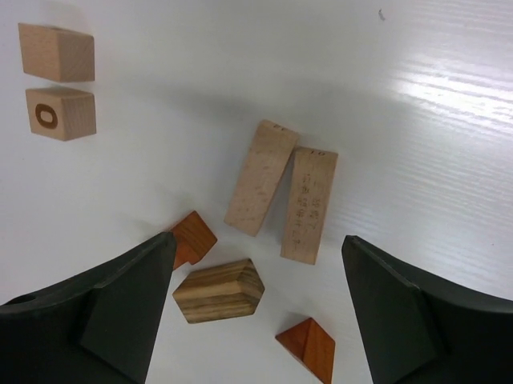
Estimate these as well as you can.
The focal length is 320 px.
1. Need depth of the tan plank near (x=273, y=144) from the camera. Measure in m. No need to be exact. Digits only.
0.19
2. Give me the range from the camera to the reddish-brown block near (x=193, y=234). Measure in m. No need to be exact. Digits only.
0.22
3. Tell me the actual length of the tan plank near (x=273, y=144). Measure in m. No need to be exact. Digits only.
0.07
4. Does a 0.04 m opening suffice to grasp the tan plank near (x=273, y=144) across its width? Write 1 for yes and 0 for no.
1
